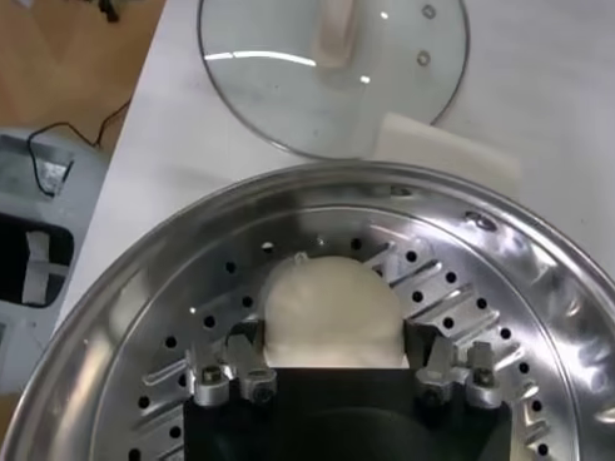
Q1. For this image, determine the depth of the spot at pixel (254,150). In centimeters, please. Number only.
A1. 41.0

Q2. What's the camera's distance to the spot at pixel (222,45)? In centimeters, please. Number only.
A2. 42.1

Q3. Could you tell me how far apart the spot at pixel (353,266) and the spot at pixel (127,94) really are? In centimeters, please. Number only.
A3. 118.3

